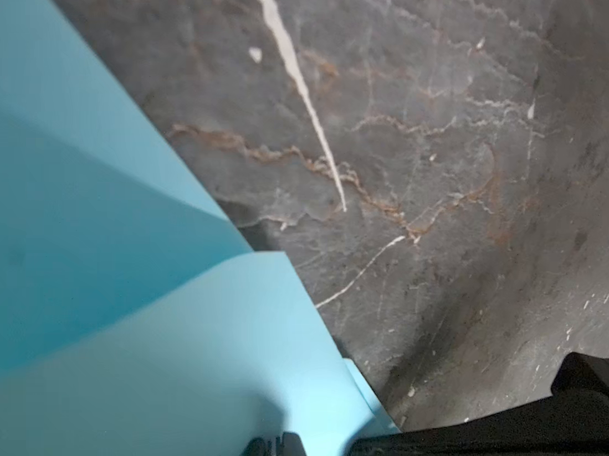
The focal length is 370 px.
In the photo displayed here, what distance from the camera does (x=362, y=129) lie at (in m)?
0.08

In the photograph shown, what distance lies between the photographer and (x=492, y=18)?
9.9cm

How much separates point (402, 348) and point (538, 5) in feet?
0.32

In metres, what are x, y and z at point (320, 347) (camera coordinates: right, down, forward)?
(0.004, 0.027, 0.090)

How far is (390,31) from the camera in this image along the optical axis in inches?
3.16

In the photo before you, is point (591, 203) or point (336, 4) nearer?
point (336, 4)

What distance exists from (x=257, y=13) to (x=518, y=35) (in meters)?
0.08

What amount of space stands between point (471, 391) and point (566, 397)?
49 mm

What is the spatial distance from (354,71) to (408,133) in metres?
0.02

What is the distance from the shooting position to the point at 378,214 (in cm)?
9.5

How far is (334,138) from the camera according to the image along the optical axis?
0.260 feet

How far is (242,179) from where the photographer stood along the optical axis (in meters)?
0.07

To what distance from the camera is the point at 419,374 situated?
5.24 inches

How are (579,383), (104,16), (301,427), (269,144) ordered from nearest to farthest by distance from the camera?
(104,16)
(269,144)
(301,427)
(579,383)

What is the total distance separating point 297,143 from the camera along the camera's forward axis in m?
0.07

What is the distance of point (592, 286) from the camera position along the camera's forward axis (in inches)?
8.77

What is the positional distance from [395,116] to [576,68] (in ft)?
0.28

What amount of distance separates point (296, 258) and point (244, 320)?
0.02 meters

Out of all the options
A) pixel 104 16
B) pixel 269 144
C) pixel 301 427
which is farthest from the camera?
pixel 301 427

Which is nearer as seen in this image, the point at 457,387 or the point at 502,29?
the point at 502,29

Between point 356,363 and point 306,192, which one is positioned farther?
point 356,363

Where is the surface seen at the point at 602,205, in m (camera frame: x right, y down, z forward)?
(0.139, -0.009, 0.188)

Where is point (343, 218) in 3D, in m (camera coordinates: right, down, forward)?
(0.009, -0.002, 0.088)
